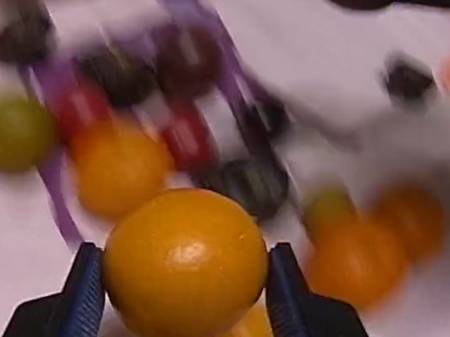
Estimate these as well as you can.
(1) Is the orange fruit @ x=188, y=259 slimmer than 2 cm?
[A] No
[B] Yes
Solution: A
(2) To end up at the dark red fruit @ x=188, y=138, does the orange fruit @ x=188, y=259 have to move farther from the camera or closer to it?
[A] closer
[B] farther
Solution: B
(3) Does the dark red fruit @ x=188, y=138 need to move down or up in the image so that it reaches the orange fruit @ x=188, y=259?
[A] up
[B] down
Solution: B
